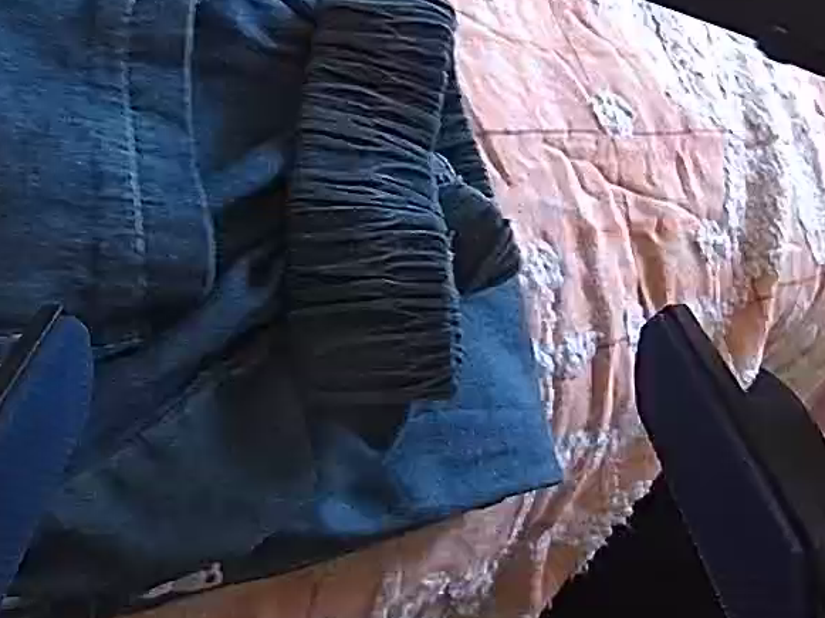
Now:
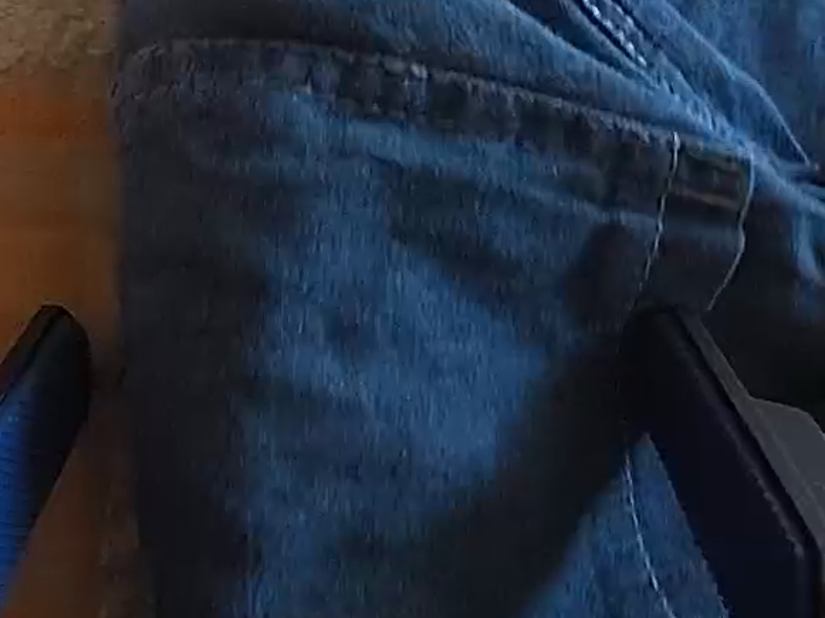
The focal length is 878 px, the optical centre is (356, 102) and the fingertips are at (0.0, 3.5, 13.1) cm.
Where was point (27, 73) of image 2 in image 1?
out of view
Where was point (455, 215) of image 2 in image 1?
out of view
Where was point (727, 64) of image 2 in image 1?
out of view
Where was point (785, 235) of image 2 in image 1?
[228, 7]
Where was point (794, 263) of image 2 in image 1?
[238, 27]
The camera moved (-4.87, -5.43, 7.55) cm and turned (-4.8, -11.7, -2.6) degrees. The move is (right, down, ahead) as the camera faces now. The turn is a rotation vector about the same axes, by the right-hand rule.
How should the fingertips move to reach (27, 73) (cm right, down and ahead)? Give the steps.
In image 1: out of view, so can't triangulate
Estimated depth ≈ 13.6 cm
Right of the camera ≈ -5.4 cm
Down from the camera ≈ -0.5 cm
Offset = (right, down, depth) − fingertips = (-5.4, -0.5, 13.6) − (0.0, 3.5, 13.1) = (-5.4, -4.0, 0.5) cm
Is that point where the fingertips would close? no
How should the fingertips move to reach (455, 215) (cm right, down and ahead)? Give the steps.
In image 1: out of view, so can't triangulate
Estimated depth ≈ 10.0 cm
Right of the camera = (x − centre x) × depth ÷ focal length = (455 − 356) × 10.0 ÷ 878 = 1.1 cm
Down from the camera = (y − centre y) × depth ÷ focal length = (215 − 102) × 10.0 ÷ 878 = 1.3 cm
Offset = (right, down, depth) − fingertips = (1.1, 1.3, 10.0) − (0.0, 3.5, 13.1) = (1.1, -2.2, -3.1) cm
Is that point where the fingertips would close? no
